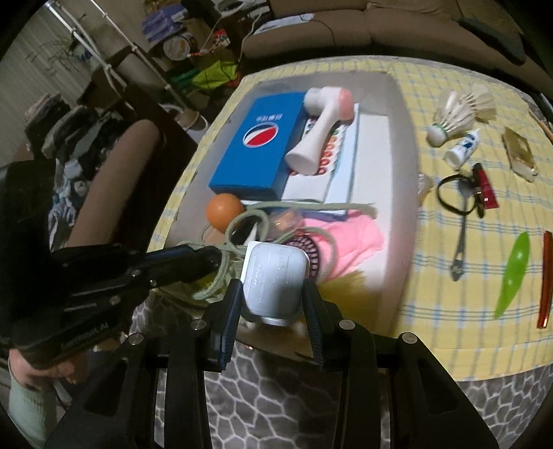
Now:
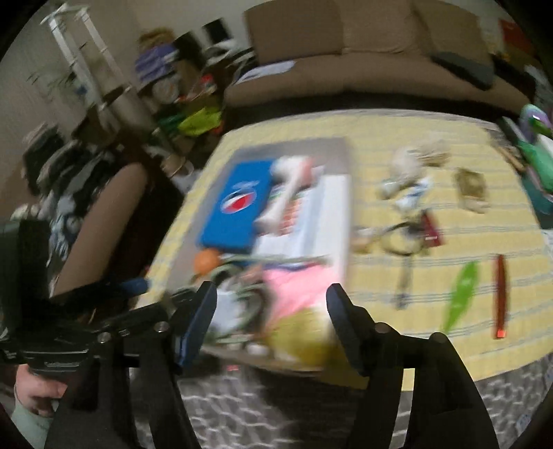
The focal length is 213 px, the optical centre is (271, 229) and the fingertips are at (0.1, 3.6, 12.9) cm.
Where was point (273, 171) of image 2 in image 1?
[302, 101]
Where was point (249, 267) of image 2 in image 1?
[279, 213]
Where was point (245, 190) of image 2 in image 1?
[268, 123]
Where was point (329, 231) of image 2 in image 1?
[372, 177]
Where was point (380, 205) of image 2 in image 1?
[430, 152]
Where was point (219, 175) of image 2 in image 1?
[235, 111]
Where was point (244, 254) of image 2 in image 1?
[272, 200]
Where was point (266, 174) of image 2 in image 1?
[293, 106]
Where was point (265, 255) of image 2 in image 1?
[299, 199]
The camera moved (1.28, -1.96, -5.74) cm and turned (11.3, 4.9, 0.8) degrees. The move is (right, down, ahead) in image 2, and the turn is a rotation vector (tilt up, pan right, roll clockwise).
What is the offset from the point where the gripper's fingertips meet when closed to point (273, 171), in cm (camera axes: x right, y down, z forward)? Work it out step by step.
Match in image 1: (302, 101)
Lens distortion: too large to triangulate
Depth ≈ 30.9 cm
Right of the camera ≈ 0.3 cm
Down from the camera ≈ -8.7 cm
From the fingertips = (right, down, depth) − fingertips = (0.3, -8.7, 30.9) − (0.1, 3.6, 12.9) = (0.2, -12.3, 18.0) cm
Between the fingers? no
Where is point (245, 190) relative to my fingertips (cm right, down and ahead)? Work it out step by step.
Match in image 1: (268, 123)
Lens distortion: too large to triangulate
Depth ≈ 30.1 cm
Right of the camera ≈ -3.8 cm
Down from the camera ≈ -5.6 cm
From the fingertips = (right, down, depth) − fingertips = (-3.8, -5.6, 30.1) − (0.1, 3.6, 12.9) = (-3.9, -9.2, 17.2) cm
Between the fingers? no
